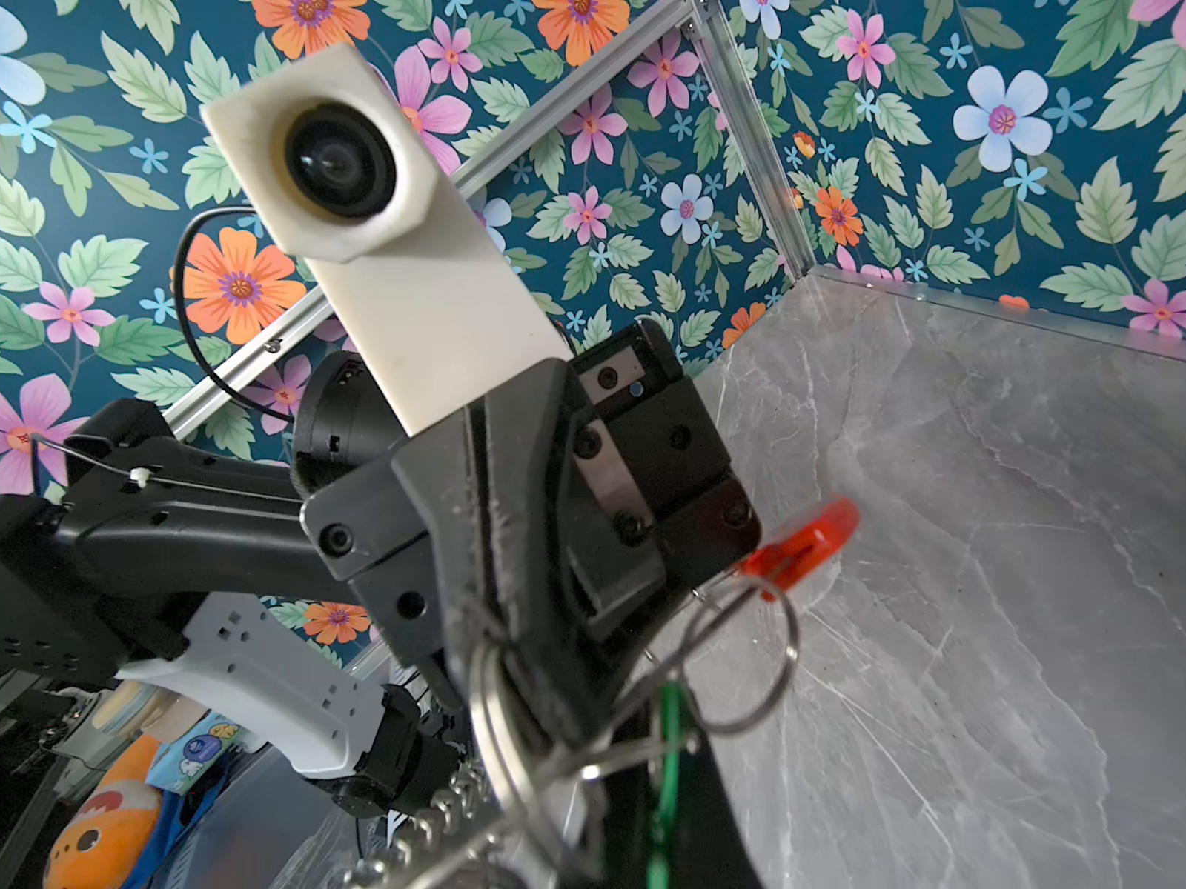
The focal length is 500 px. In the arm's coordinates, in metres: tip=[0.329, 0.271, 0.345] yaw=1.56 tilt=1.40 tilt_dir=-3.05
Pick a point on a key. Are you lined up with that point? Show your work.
Key: at (668, 740)
Spot straight below the gripper: (648, 716)
Gap right in the image ≈ 0.009 m
Gap up in the image ≈ -0.010 m
Image right, in the arm's axes = (cos(yaw), sin(yaw)) = (cos(1.56), sin(1.56)) = (0.011, 1.000)
Image up, in the arm's axes = (-sin(yaw), cos(yaw)) = (-1.000, 0.011)
Move = gap right × image right + gap up × image up = 0.009 × (0.011, 1.000) + (-0.010) × (-1.000, 0.011) = (0.010, 0.009) m
Goal = tip + move = (0.329, 0.271) + (0.010, 0.009) = (0.339, 0.280) m
Distance to move = √(0.010² + 0.009²) = 0.013 m
Lined up (within 0.02 m)? 0.013 < 0.02, so yes
